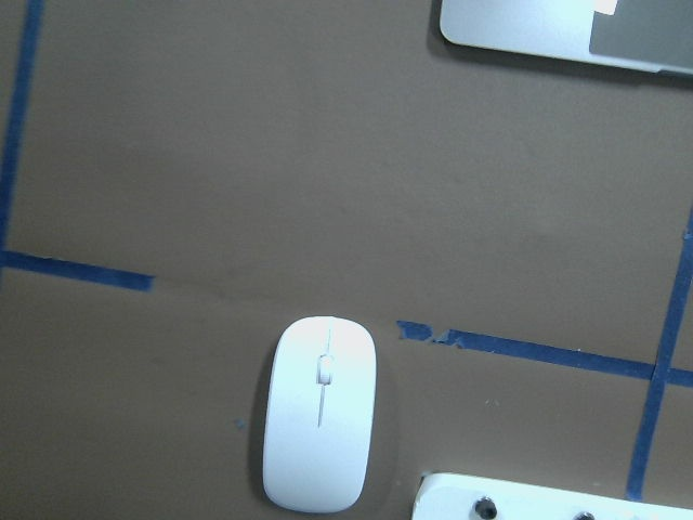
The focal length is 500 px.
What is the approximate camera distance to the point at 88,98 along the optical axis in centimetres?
28.0

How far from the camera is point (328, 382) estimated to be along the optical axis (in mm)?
272

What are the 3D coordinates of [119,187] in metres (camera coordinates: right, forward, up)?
(-0.128, 0.284, 0.042)

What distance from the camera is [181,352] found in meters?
0.291

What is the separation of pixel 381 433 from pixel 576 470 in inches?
4.66

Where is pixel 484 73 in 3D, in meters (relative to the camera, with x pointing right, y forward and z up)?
(0.077, 0.282, 0.106)

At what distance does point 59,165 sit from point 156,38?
0.294ft

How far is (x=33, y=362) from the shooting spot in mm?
290

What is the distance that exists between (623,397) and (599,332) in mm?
42

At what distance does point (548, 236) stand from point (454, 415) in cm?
11.7

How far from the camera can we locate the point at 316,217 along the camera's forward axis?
0.941 feet

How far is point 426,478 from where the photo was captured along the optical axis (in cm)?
29.6

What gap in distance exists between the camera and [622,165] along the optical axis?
28.7cm

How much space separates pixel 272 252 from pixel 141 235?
75 millimetres

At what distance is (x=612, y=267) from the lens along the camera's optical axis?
0.291 m

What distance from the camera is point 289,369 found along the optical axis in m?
0.273

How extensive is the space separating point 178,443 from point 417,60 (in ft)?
0.850

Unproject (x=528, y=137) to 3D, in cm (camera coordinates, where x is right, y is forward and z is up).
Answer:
(10.3, 28.5, 7.1)
